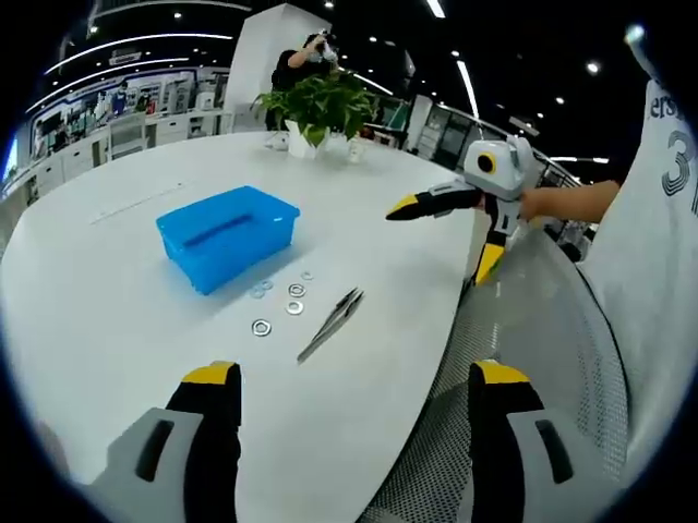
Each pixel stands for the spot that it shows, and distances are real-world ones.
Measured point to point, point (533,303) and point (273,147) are 0.92m apart.
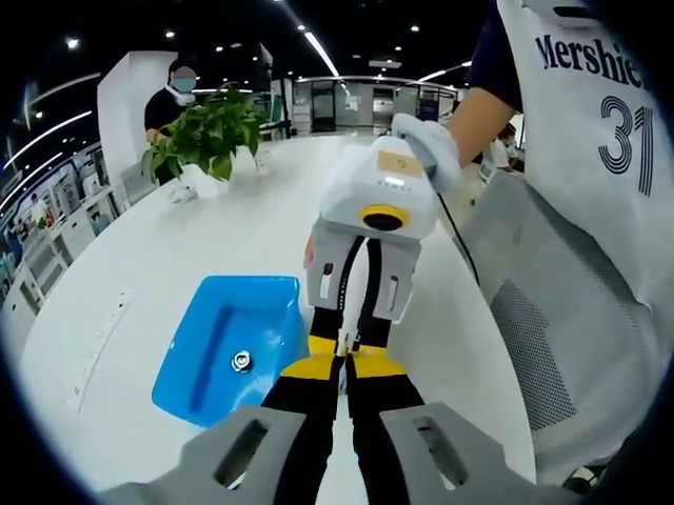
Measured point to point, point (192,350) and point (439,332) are 0.28m apart.
